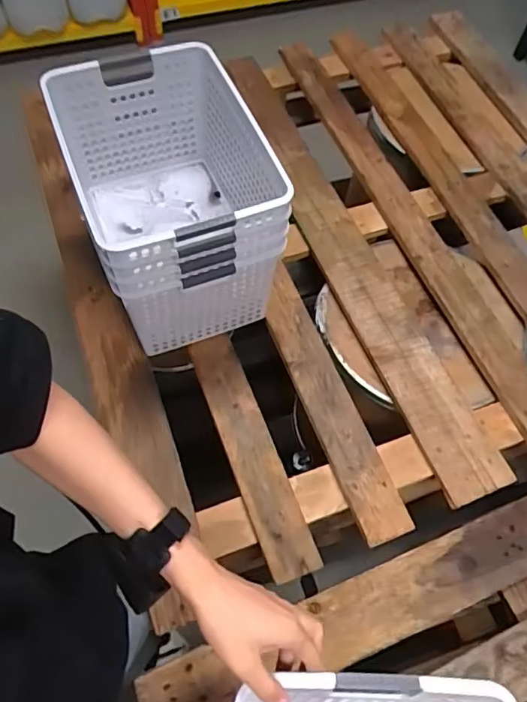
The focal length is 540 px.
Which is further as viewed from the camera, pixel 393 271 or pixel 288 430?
pixel 288 430

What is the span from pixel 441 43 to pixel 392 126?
0.375m

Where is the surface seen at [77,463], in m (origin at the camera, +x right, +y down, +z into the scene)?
(-0.147, 0.089, 0.428)

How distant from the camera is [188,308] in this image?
2.718 ft

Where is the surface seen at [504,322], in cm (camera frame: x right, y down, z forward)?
(45.1, -5.3, 101.6)

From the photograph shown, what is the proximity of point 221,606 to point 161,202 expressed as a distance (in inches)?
27.17

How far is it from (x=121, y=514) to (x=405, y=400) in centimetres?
58.7

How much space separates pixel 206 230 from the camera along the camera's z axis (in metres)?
0.665

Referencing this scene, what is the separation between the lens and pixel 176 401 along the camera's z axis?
63.91 inches

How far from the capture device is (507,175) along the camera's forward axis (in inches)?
48.00

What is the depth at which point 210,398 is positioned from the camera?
35.53 inches

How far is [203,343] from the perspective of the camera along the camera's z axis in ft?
3.049

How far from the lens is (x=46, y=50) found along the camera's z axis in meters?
2.190

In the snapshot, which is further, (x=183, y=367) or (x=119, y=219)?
(x=183, y=367)

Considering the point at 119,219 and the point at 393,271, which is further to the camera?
the point at 393,271

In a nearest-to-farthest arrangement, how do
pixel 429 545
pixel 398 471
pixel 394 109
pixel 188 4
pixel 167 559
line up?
pixel 167 559 < pixel 429 545 < pixel 398 471 < pixel 394 109 < pixel 188 4

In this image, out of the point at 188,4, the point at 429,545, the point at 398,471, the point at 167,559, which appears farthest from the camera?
the point at 188,4

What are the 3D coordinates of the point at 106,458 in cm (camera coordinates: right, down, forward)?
(-12.5, 8.6, 43.2)

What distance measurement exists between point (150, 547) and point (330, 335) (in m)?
0.611

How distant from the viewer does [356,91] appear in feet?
4.614

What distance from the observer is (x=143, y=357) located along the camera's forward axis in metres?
0.904

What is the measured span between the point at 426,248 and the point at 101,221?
602 mm

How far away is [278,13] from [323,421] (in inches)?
82.14
